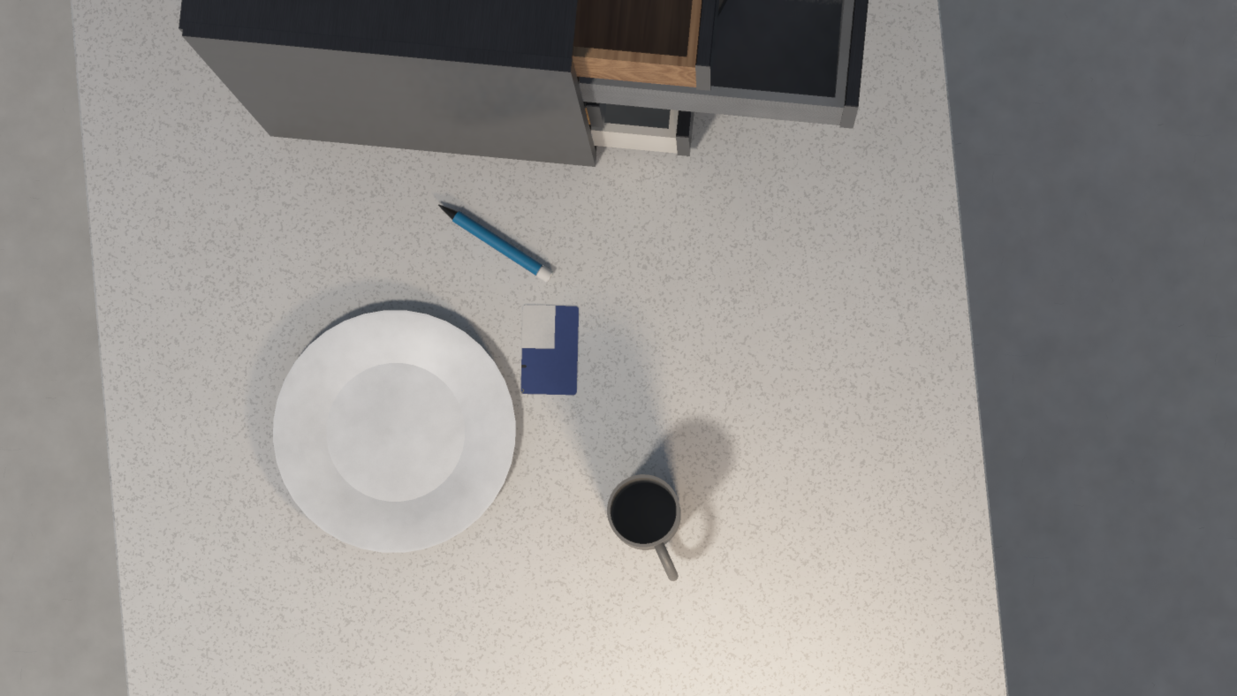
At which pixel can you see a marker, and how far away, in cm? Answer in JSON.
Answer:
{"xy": [498, 244], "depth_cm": 386.7}

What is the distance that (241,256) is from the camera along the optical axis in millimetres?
3885

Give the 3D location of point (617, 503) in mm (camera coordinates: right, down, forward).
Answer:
(-1, 149, 3854)

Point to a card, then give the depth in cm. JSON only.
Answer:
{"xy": [550, 350], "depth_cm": 386.9}

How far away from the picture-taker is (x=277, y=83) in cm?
349.2

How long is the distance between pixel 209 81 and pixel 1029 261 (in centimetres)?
106.6

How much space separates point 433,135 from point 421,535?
0.388 m

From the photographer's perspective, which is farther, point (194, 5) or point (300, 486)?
point (300, 486)

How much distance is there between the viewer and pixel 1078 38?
14.855ft

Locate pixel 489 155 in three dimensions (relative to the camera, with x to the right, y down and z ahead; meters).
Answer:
(-0.124, -0.185, 3.876)

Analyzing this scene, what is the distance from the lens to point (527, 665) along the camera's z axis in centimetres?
384.8

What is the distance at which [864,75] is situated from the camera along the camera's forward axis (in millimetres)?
3882

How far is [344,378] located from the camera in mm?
3868

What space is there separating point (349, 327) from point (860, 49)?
2.245 ft

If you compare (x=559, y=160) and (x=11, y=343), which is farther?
(x=11, y=343)

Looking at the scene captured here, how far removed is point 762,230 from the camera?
152.51 inches

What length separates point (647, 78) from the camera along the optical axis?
337.2 cm

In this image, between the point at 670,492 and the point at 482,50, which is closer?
the point at 482,50

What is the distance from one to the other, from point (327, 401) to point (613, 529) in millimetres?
324
